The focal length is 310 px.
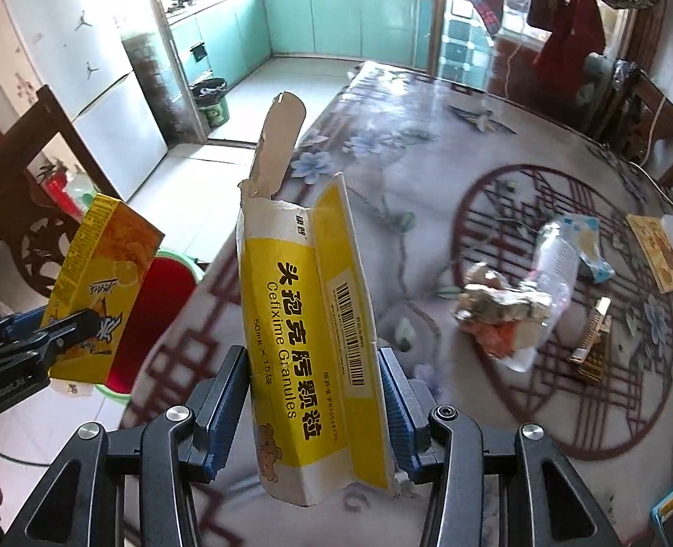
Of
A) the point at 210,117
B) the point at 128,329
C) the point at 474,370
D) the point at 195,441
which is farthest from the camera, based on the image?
the point at 210,117

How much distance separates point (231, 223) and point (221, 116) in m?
0.89

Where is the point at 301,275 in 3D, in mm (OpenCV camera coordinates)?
(-13, 1, 115)

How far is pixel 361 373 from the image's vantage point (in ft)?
0.33

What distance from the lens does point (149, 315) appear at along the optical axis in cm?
50.7

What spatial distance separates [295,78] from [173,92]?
3.393 feet

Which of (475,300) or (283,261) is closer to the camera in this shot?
(283,261)

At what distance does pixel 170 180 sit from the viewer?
58.90 inches

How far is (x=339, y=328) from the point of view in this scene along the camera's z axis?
110 mm

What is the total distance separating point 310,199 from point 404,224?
0.378 feet

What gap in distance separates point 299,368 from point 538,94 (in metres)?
1.21

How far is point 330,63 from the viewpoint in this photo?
2.20 meters

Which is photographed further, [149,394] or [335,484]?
[149,394]

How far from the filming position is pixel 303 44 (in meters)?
2.18

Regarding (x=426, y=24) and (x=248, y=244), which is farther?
(x=426, y=24)

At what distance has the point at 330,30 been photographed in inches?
78.81

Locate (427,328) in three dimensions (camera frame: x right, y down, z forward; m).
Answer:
(0.087, 0.052, 0.286)

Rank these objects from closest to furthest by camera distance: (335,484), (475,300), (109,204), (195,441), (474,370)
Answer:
(195,441) < (335,484) < (109,204) < (475,300) < (474,370)

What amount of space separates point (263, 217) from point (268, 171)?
26 millimetres

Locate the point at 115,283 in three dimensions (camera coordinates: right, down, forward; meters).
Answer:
(-0.150, 0.007, 0.175)

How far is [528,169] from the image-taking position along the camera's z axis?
15.98 inches

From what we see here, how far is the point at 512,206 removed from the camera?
1.195 feet

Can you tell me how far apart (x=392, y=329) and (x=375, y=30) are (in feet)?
8.37
